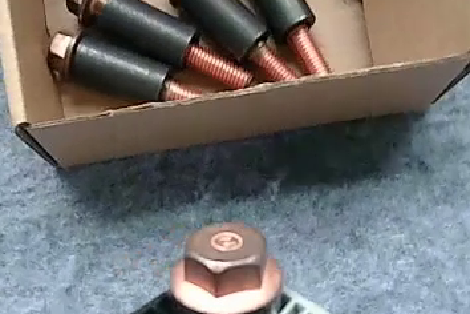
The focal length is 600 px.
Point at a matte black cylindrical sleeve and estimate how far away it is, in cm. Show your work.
Position in the image: (157, 33)
Endpoints: (102, 7), (187, 49)
Size in the image = sqrt((187 - 102)**2 + (49 - 7)**2) = 95 px
True size ~ 3.4 cm
Depth = focal length * true size / size in the image = 600 * 3.4 / 95 = 21.5 cm
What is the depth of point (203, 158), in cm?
23.3
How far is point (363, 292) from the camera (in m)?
0.227
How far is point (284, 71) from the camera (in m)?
0.229
